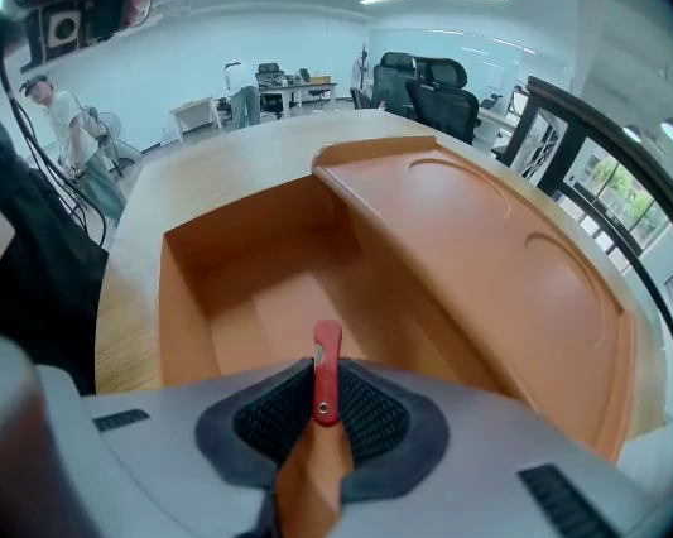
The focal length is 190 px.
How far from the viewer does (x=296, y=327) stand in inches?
5.21

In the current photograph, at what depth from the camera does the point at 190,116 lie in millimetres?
2402

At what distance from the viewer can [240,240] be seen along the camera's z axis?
0.150m

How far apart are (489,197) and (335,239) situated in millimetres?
147

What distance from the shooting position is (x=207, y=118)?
263.0cm

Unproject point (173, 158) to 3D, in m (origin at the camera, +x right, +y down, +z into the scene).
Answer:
(-0.413, -0.282, 0.346)

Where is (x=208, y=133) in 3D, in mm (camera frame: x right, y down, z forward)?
(-2297, -2476, 2574)

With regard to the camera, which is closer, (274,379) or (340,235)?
(274,379)

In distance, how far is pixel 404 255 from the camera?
0.343ft

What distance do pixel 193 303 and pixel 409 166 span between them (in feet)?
0.696

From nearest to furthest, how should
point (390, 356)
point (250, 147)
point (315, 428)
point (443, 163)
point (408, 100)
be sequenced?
point (315, 428) < point (390, 356) < point (443, 163) < point (250, 147) < point (408, 100)

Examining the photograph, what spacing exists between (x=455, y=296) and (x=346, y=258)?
9.8cm

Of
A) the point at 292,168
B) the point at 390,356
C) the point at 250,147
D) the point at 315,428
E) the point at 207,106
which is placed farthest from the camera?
the point at 207,106

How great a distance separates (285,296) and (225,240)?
6.9 cm

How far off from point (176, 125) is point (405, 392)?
4528 millimetres

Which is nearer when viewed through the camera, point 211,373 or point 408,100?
point 211,373

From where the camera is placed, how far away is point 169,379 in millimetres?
61

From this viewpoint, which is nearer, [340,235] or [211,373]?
[211,373]

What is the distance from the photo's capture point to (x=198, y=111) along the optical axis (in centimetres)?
243.4

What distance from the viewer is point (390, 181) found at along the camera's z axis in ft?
0.459

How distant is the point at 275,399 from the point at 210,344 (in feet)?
0.265

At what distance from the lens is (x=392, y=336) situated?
0.434 ft

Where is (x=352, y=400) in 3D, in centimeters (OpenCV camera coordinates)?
(0.9, 6.5, 8.4)
